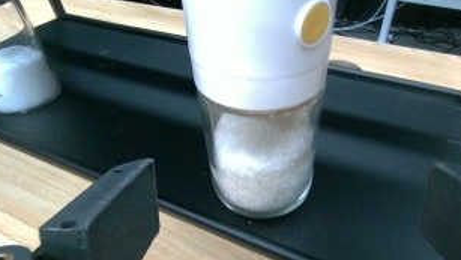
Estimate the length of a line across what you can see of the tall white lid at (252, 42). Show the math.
True span ≈ 5.2 cm
Endpoints: (189, 42), (329, 42)
Apparent span = 329 - 189 = 140 px
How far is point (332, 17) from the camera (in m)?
0.117
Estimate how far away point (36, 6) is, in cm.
45.4
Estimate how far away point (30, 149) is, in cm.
23.4
